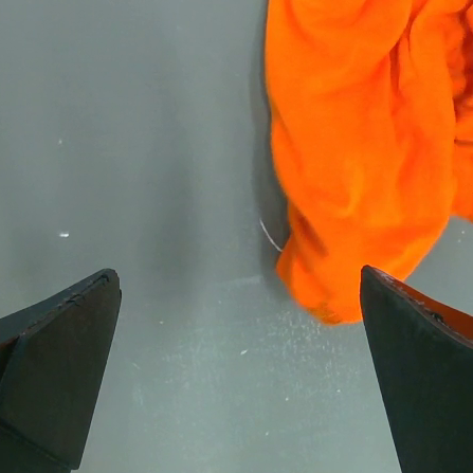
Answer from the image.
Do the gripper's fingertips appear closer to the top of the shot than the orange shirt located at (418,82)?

No.

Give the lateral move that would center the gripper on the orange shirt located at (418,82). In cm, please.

9.6 cm to the right.

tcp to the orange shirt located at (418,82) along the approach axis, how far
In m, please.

0.119 m.

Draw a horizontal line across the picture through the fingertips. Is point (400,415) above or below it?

Below.

